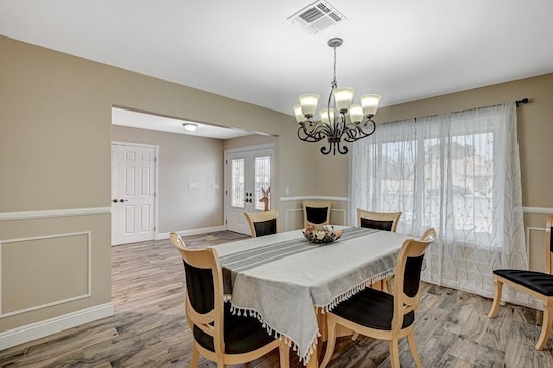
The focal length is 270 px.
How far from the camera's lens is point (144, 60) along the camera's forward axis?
258cm

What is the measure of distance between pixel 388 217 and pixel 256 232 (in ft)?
5.02

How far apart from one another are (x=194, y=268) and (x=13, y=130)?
203 centimetres

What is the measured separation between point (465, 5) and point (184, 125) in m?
4.67

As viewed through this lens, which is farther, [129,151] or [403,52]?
[129,151]

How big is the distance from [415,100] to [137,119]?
4.58 meters

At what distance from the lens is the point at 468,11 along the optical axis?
1.84m

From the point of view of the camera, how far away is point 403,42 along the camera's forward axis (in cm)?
225

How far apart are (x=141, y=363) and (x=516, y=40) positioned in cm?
384

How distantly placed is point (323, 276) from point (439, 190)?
8.77 ft

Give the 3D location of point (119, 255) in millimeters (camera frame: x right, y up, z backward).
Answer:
(-2716, -1235, -4743)

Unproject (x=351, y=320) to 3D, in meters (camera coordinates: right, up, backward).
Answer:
(0.48, -0.88, -1.80)

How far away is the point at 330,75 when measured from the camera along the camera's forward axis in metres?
2.98

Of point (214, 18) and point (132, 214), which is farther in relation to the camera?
point (132, 214)

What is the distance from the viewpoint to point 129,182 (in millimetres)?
5646

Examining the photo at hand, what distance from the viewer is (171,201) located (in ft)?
20.5

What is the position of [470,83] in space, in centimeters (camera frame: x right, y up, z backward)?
(226, 118, -321)

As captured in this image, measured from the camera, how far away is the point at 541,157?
2.97m

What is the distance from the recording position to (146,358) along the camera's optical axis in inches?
81.7

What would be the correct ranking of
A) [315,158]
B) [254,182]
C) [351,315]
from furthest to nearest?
[254,182]
[315,158]
[351,315]

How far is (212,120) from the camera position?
352 cm

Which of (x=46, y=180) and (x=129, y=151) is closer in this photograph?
(x=46, y=180)

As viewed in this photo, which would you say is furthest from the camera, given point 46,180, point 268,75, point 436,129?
point 436,129
